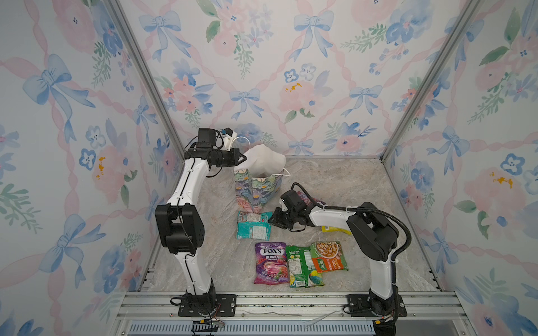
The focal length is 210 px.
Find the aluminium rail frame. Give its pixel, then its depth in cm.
(256, 314), 74.1 cm
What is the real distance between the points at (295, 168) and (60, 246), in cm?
96.7
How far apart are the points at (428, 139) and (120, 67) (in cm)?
127.4
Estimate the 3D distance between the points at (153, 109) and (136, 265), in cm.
68.4
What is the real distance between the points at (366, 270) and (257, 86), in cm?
91.2
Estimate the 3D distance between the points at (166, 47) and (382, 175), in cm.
118.4
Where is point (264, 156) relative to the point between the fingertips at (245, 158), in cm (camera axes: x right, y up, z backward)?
7.7, 0.8, -3.2
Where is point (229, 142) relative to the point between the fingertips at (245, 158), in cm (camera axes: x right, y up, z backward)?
-5.1, 5.0, 8.2
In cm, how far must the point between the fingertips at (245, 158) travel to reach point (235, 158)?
11.2
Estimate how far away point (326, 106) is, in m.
1.02
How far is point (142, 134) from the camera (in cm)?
88.5
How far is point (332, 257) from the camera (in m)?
0.85
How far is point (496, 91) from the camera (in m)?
0.64
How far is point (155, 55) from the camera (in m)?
0.84
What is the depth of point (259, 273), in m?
0.81
